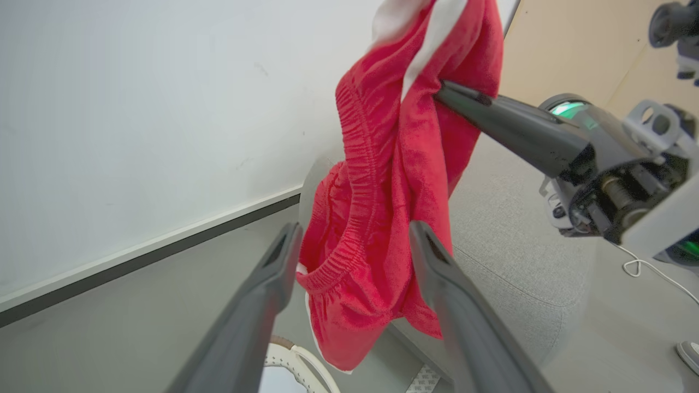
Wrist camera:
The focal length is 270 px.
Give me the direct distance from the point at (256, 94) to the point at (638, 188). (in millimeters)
654 mm.

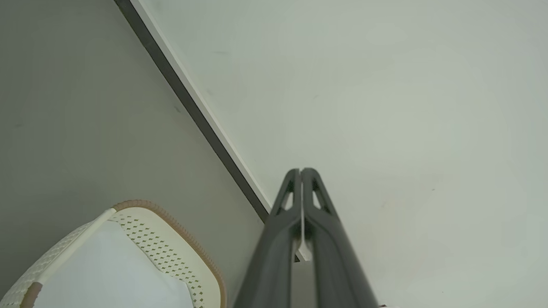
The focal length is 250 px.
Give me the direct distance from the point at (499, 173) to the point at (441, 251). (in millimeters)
345 mm.

